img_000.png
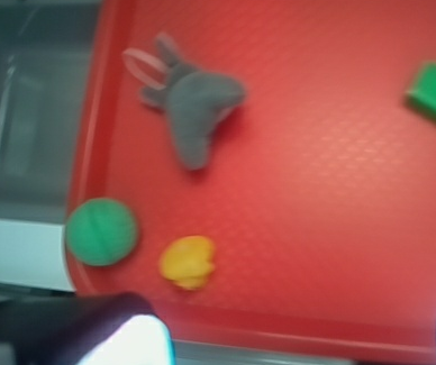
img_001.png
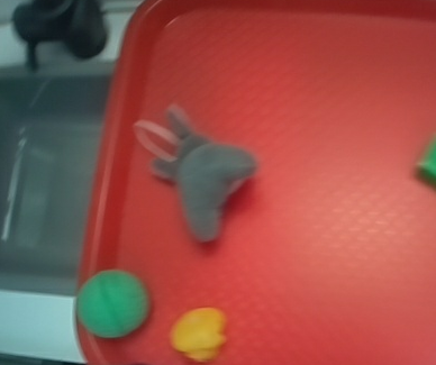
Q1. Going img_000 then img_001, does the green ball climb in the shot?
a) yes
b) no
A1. b

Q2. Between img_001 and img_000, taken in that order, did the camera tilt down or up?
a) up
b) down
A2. b

